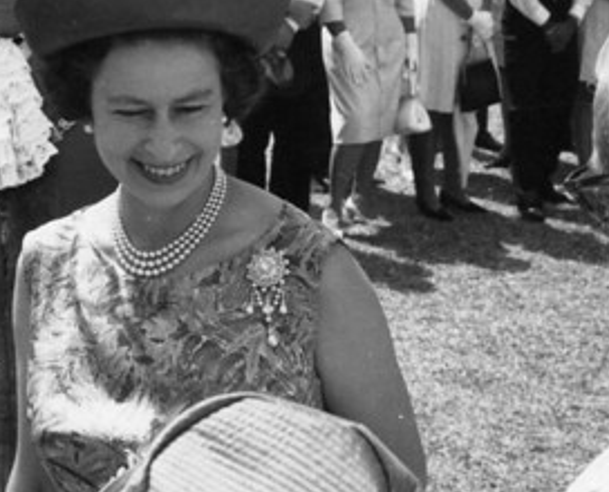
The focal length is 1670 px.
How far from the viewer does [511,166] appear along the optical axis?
9.23 meters

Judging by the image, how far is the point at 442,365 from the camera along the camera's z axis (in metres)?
6.55

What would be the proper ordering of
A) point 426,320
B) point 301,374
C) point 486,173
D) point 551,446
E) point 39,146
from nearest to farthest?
point 301,374, point 39,146, point 551,446, point 426,320, point 486,173

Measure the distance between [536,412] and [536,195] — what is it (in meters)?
2.87

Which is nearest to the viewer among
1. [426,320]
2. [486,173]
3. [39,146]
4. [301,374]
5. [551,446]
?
[301,374]

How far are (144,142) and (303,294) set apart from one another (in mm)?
320

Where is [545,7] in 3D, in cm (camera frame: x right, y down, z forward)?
(122, -120, 845)

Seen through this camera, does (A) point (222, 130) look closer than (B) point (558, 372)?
Yes

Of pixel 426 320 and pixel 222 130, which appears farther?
pixel 426 320

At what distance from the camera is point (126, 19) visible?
2.38m

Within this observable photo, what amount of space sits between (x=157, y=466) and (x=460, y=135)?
763 cm

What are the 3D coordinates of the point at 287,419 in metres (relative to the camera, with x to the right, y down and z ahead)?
(-0.01, 0.13, 1.23)

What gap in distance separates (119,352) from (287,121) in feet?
18.1

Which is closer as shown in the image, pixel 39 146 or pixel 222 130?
pixel 222 130

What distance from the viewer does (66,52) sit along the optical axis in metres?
2.48

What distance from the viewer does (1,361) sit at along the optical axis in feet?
9.96

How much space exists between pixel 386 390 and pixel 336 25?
5761 mm

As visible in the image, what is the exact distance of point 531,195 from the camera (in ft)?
28.7

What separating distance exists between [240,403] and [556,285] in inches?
258

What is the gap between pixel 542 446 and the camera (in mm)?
5707

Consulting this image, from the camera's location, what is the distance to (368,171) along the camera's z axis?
8.76m

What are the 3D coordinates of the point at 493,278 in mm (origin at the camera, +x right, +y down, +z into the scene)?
(879, 151, 7755)

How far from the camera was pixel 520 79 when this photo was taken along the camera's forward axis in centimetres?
854
